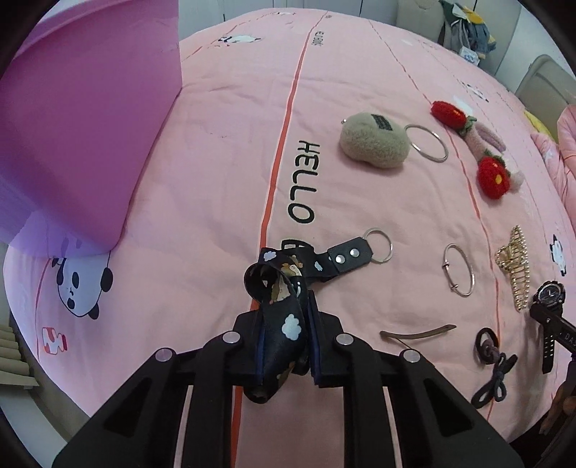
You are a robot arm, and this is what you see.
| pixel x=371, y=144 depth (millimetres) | 180 |
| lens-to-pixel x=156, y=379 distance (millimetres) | 52 |
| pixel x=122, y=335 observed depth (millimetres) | 122 |
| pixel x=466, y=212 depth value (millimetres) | 192 |
